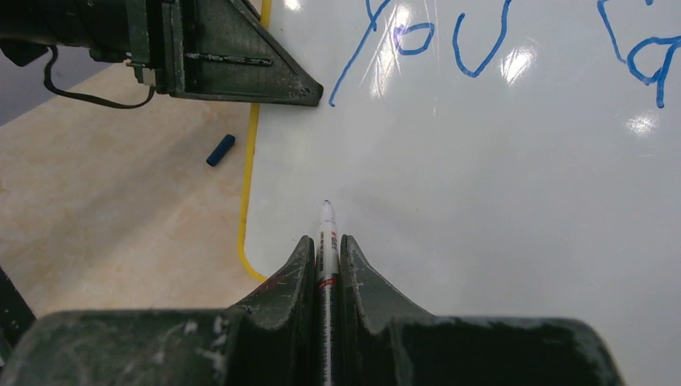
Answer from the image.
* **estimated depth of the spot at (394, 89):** 19.8 cm
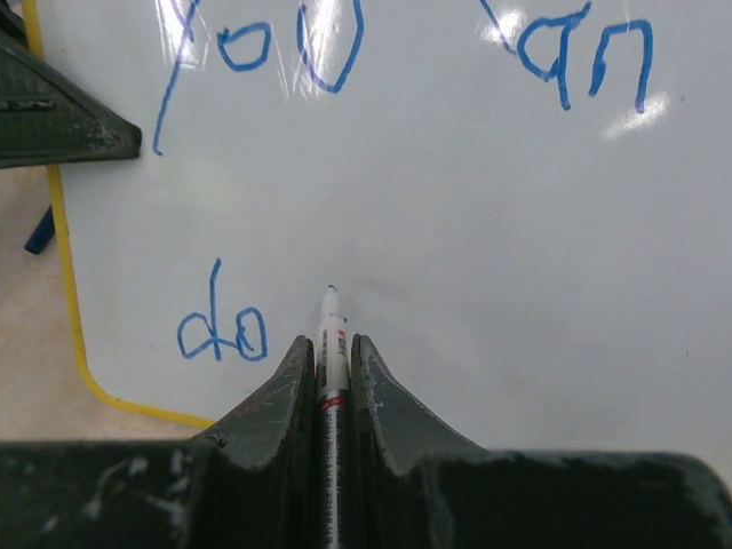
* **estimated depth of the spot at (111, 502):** 3.0 cm
